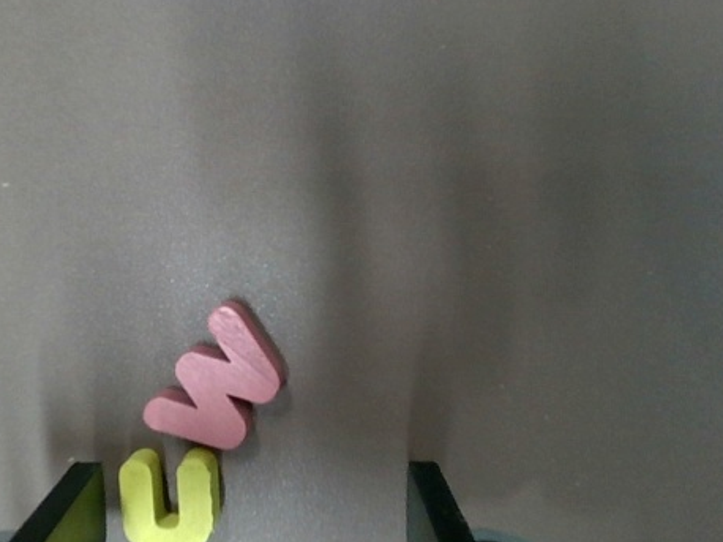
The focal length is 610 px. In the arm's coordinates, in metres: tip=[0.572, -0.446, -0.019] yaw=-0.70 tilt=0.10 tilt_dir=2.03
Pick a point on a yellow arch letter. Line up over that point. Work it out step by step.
Yellow arch letter: pixel (160, 533)
Where the gripper would land: (255, 483)
Gap right in the picture ≈ -0.020 m
Gap up in the picture ≈ -0.005 m
Picture right, in the arm's axes = (cos(yaw), sin(yaw)) = (cos(-0.70), sin(-0.70)) = (0.765, -0.644)
Picture up, in the arm's axes = (-sin(yaw), cos(yaw)) = (0.644, 0.765)
Move = gap right × picture right + gap up × picture up = -0.020 × (0.765, -0.644) + (-0.005) × (0.644, 0.765) = (-0.019, 0.009) m
Goal = tip + move = (0.572, -0.446) + (-0.019, 0.009) = (0.553, -0.437) m
Length of the move = √((-0.019)² + 0.009²) = 0.021 m
Already lined up (within 0.02 m)? 0.021 ≥ 0.02, so no
